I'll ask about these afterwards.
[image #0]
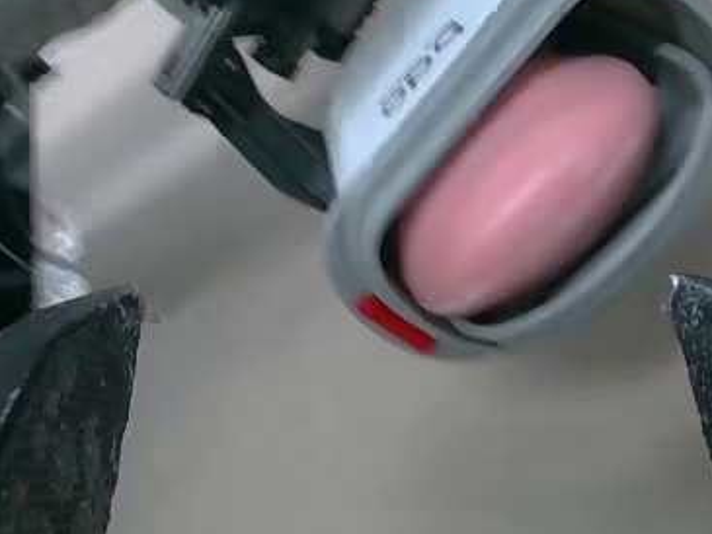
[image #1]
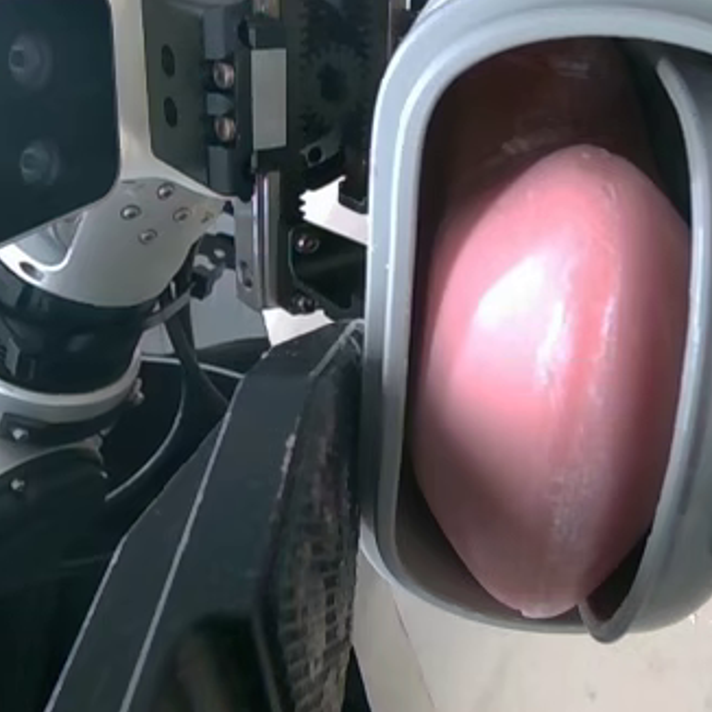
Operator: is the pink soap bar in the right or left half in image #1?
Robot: right
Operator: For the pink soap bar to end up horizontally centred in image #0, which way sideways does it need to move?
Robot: left
